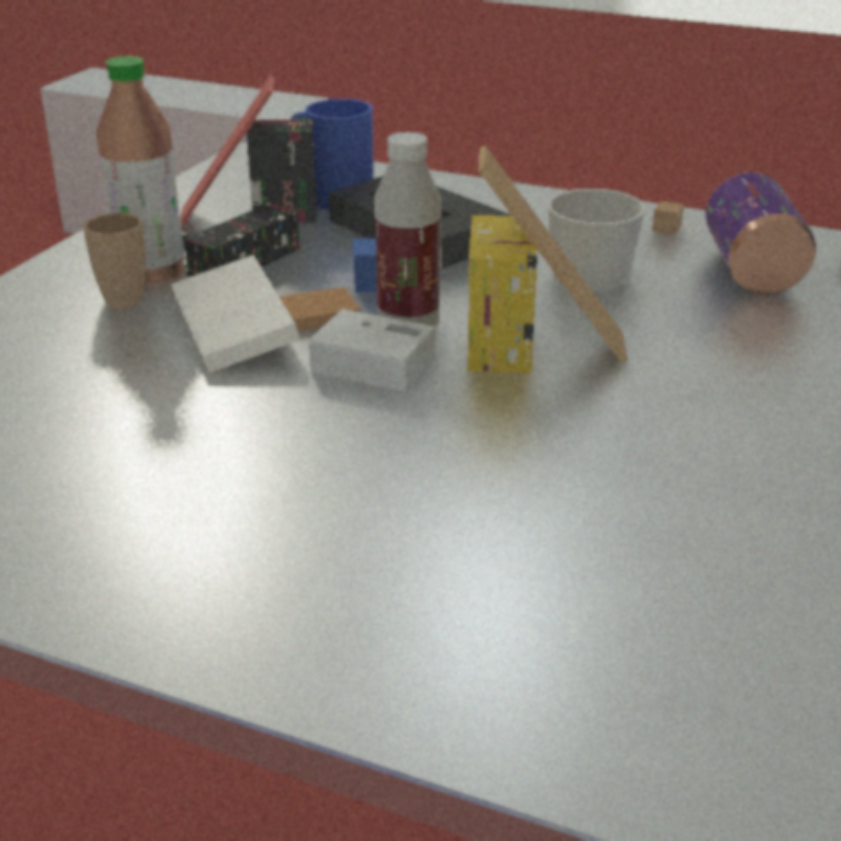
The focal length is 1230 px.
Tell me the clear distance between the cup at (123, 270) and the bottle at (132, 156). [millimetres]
9
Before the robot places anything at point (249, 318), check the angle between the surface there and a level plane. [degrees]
12
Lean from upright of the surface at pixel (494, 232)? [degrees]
90
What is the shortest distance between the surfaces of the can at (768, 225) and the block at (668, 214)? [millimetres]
36
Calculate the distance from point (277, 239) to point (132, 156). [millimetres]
156
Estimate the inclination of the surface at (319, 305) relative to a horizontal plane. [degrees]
1
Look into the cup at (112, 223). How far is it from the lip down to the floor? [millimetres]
62
